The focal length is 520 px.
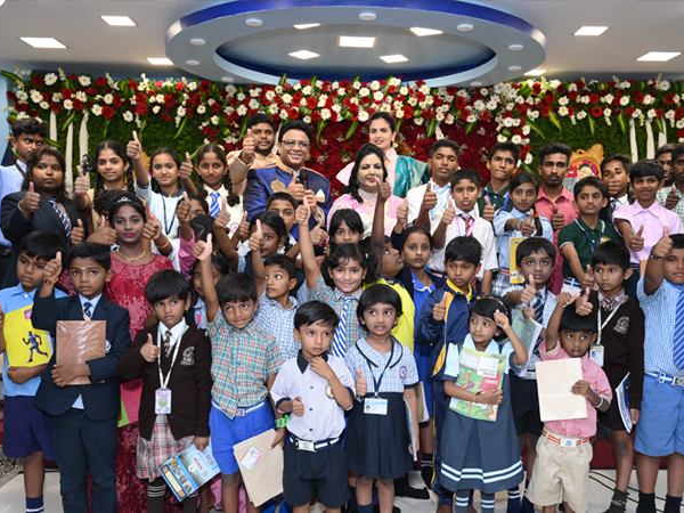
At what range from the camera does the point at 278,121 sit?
280 inches

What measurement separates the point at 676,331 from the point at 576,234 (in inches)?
30.9

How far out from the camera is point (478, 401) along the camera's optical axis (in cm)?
249

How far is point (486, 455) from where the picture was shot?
2.48 metres

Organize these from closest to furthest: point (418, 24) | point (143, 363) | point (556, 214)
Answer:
point (143, 363)
point (556, 214)
point (418, 24)

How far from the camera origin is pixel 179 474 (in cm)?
243

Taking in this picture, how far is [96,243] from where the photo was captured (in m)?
2.60

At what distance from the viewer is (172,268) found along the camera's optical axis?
9.31ft

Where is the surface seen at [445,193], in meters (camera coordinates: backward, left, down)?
(-3.72, -0.74, -0.45)

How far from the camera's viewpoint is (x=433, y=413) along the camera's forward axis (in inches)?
115

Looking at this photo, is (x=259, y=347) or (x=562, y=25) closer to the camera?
(x=259, y=347)

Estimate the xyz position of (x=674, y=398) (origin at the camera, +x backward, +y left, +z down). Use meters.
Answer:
(-2.76, -1.75, 0.75)

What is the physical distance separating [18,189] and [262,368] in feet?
8.03

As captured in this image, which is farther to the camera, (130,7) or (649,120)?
(649,120)

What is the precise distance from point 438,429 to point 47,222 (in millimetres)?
2554

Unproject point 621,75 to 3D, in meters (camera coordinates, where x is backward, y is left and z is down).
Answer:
(-7.29, -3.89, -2.51)

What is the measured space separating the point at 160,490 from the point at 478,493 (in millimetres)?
1820

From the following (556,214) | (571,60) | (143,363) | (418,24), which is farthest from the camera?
(571,60)

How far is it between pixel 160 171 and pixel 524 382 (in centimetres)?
271

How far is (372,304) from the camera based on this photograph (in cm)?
252

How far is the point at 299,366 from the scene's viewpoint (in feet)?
7.99

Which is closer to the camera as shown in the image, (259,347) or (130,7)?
(259,347)

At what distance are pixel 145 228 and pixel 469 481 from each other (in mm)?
2120
